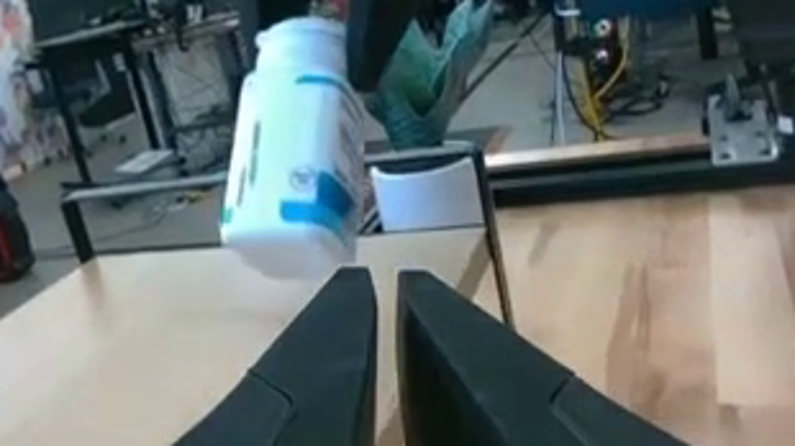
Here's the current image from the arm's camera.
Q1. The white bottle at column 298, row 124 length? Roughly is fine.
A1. Approximately 8 centimeters.

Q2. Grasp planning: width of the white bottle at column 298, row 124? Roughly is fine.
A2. Approximately 4 centimeters.

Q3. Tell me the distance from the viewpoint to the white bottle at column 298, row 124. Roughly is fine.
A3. Approximately 25 centimeters.

